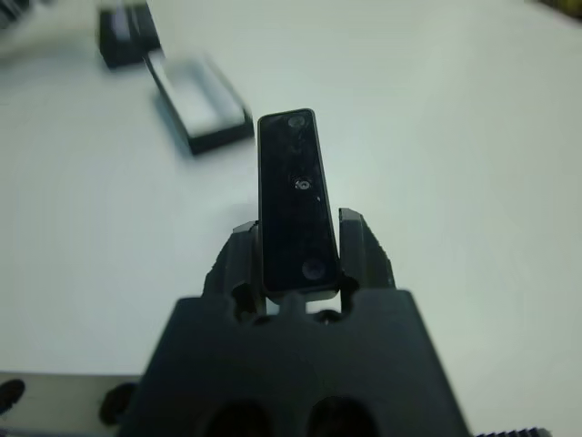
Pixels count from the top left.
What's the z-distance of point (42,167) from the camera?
Estimated at 7.4 in.
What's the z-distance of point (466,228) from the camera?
Estimated at 6.7 in.
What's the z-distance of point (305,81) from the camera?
Estimated at 10.0 in.
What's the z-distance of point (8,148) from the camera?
Estimated at 7.8 in.
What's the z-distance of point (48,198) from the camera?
Estimated at 6.8 in.
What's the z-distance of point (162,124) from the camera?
Estimated at 8.5 in.
